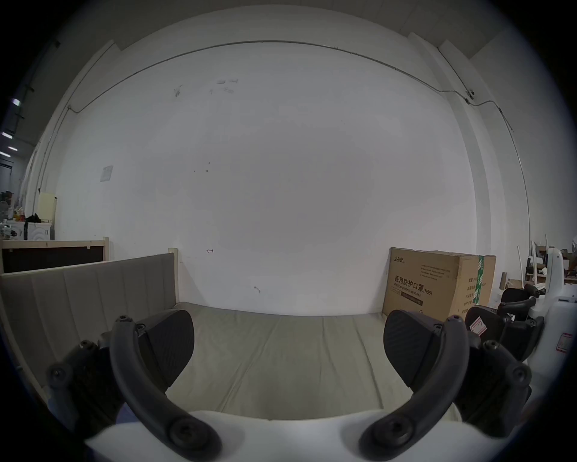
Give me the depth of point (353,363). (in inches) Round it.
About 21 inches
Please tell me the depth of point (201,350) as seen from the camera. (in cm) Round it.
About 55 centimeters
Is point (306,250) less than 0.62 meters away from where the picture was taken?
No
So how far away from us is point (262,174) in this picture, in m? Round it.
About 1.07 meters
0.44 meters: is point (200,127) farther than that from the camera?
Yes
